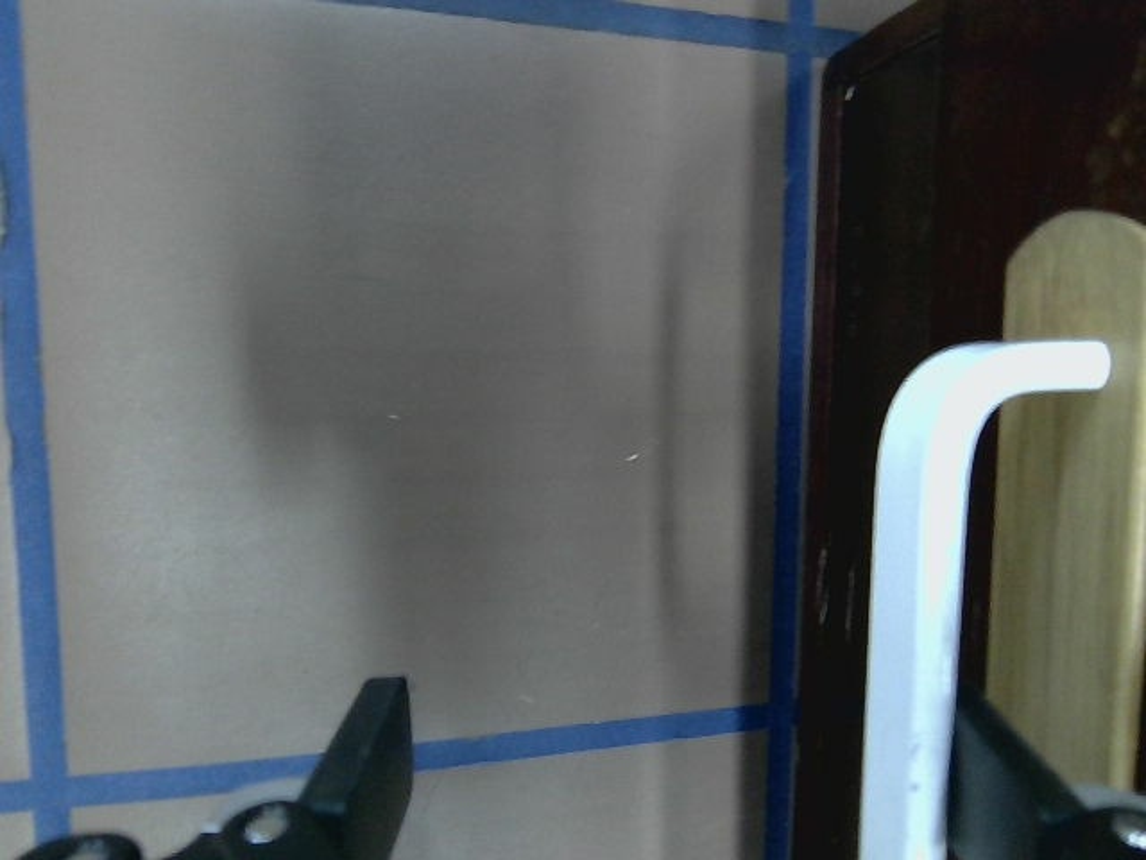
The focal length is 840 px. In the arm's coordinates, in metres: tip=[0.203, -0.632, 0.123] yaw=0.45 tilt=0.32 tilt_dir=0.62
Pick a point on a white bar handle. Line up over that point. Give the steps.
White bar handle: at (940, 411)
Going straight down, the gripper lands at: (512, 491)
Offset right in the picture ~ 0.041 m
Offset up in the picture ~ 0.043 m
Picture right, in the arm's axes = (cos(yaw), sin(yaw)) = (cos(0.45), sin(0.45)) = (0.900, 0.435)
Picture up, in the arm's axes = (-sin(yaw), cos(yaw)) = (-0.435, 0.900)
Move = offset right * picture right + offset up * picture up = 0.041 * (0.900, 0.435) + 0.043 * (-0.435, 0.900) = (0.018, 0.057) m
New position = tip + move = (0.203, -0.632) + (0.018, 0.057) = (0.221, -0.575) m
Length of the move = sqrt(0.018**2 + 0.057**2) = 0.060 m
Lined up before the move (within 0.02 m)? 0.060 >= 0.02, so no
